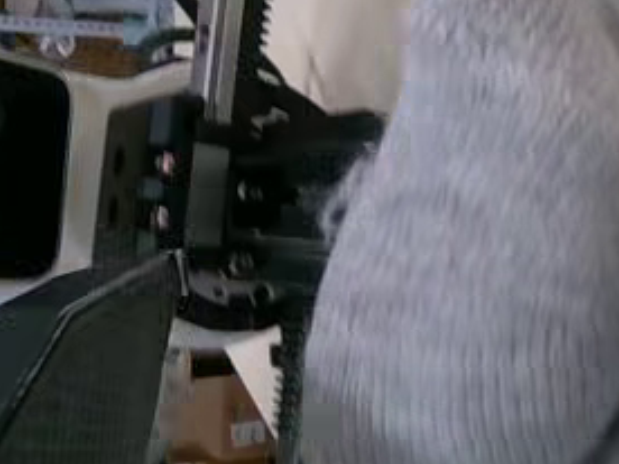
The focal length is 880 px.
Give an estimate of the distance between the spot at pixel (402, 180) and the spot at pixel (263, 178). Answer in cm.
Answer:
10.9 centimeters
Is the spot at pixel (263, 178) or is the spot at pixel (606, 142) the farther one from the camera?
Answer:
the spot at pixel (263, 178)
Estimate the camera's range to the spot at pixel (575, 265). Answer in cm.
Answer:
6.9 centimeters
